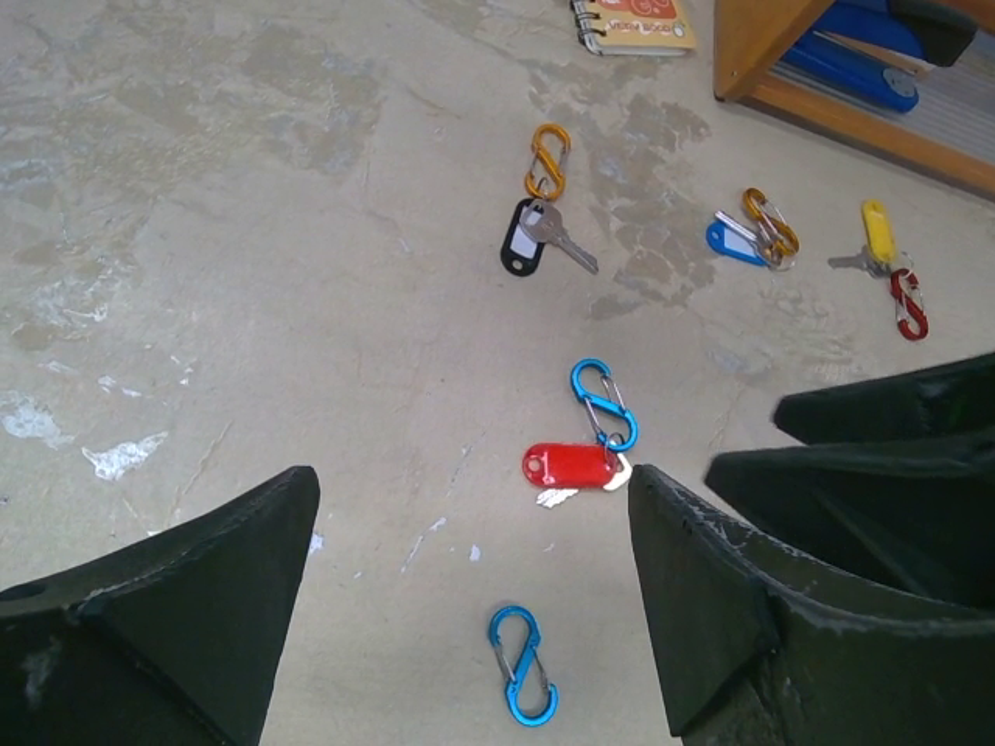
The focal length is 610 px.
Q: If the red clip @ <907, 294> were shoved sideways into the blue clip @ <596, 403>, which side of the red clip @ <907, 294> would take the hit, right or left, as the camera sees it?
A: right
B: left
A: B
Q: From this camera angle, which side of the bare silver key @ <548, 229> should you avoid searching to find the red clip @ <907, 294>: left or right?
A: left
B: right
A: A
Q: If the image were displayed upside down on a monitor, which of the blue clip @ <596, 403> or the orange clip @ <554, 167> would a viewer see further up the screen?
A: the blue clip
B: the orange clip
A: A
